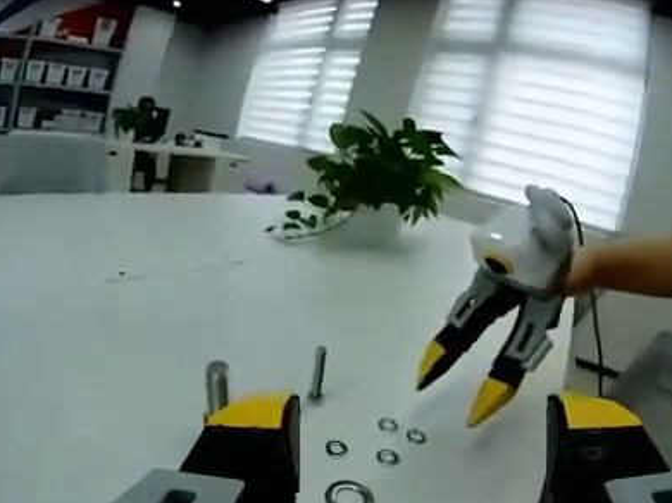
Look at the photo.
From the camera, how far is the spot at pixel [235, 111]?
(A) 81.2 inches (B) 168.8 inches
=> B
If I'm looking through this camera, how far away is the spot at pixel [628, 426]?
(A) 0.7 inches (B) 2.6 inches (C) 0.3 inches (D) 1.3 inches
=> B
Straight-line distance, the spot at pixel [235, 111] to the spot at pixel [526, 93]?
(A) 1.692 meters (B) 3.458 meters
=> B
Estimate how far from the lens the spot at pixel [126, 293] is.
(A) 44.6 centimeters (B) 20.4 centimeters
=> A
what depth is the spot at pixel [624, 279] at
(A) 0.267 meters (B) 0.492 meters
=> A
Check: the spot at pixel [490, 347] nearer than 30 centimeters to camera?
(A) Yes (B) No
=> B
